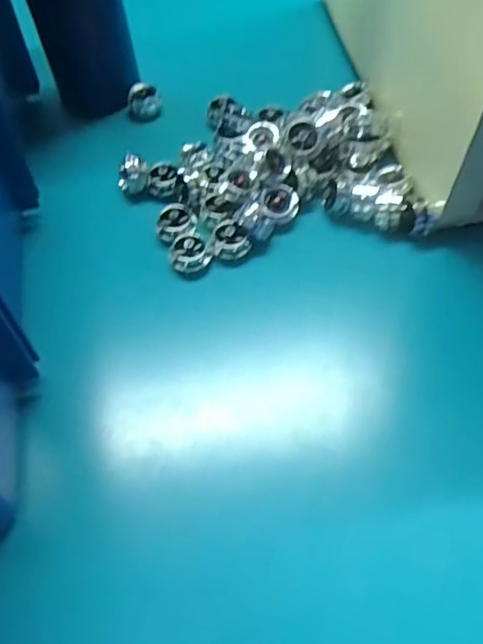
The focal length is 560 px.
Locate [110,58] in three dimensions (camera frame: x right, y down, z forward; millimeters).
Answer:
(-103, -206, 437)

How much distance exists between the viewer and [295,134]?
1.176 ft

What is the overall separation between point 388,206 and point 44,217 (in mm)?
225

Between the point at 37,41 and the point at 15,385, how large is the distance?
29.5cm

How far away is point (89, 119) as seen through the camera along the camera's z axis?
46.2 cm

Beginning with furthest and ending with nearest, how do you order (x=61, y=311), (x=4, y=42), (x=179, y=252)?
(x=4, y=42), (x=61, y=311), (x=179, y=252)

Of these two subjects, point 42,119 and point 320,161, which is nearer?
point 320,161

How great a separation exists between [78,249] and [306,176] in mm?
173

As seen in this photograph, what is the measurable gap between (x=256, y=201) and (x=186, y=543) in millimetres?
227

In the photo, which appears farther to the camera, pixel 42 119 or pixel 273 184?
pixel 42 119

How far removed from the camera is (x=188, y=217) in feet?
1.177

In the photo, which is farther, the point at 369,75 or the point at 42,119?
the point at 42,119

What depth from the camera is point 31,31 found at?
42.5 cm

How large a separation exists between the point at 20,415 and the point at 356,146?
264mm

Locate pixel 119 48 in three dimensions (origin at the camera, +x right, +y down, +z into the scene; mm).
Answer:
(-96, -215, 438)

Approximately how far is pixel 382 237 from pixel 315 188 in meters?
0.055

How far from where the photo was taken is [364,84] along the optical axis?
0.417 metres

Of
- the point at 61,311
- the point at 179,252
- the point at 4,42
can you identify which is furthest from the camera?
the point at 4,42

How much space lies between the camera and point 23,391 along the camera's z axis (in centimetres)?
28.8

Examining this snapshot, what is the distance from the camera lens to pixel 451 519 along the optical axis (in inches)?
13.09

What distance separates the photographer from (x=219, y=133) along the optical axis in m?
0.403

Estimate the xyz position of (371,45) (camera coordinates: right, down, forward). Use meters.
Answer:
(0.096, -0.203, 0.412)

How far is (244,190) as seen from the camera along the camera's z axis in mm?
347
